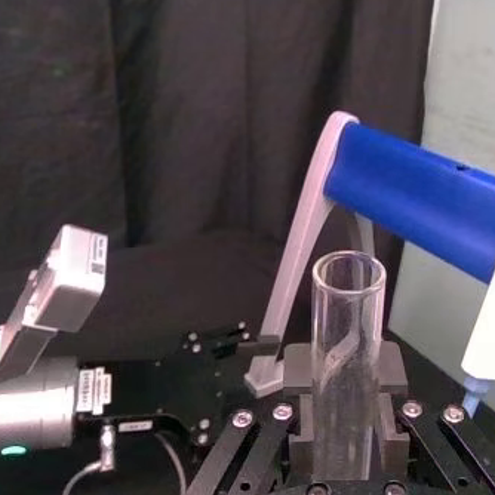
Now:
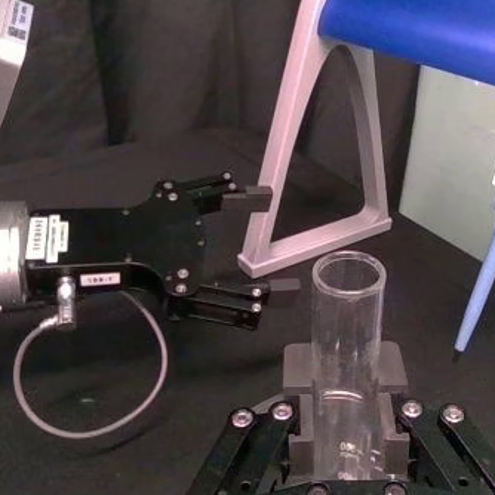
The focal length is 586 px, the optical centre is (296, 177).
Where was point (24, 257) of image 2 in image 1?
[75, 409]
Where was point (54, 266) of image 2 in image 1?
[99, 417]
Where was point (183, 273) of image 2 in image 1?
[204, 423]
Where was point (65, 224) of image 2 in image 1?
[109, 376]
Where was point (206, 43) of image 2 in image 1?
[221, 155]
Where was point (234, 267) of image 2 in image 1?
[240, 385]
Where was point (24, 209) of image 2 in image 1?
[76, 364]
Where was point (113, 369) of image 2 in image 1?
[134, 489]
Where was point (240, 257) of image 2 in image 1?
[247, 377]
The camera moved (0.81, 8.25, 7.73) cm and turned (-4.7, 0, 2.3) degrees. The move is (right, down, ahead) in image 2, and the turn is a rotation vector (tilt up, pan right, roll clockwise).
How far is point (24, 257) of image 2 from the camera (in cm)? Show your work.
Same point in image 1: (75, 409)
Lens distortion: small
Without the rotation = (75, 409) rotated by (4.7, 0, -2.3) degrees = (90, 363)
Disparity in y = 363 - 257 = 106 px
Pixels from centre = 363 - 177 = 186 px
Depth = (focal length × move down - pixels from centre × move ahead) / disparity = (586 × 8.25 - 186 × 7.73) / 106 = (4834.5 - 1437.78) / 106 = 3396.72 / 106 = 32.0 cm
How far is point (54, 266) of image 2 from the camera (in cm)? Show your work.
Same point in image 1: (99, 417)
Lens distortion: small
Without the rotation = (99, 417) rotated by (4.7, 0, -2.3) degrees = (113, 370)
Disparity in y = 370 - 266 = 104 px
Pixels from centre = 370 - 177 = 193 px
Depth = (focal length × move down - pixels from centre × move ahead) / disparity = (586 × 8.25 - 193 × 7.73) / 104 = (4834.5 - 1491.89) / 104 = 3342.61 / 104 = 32.1 cm
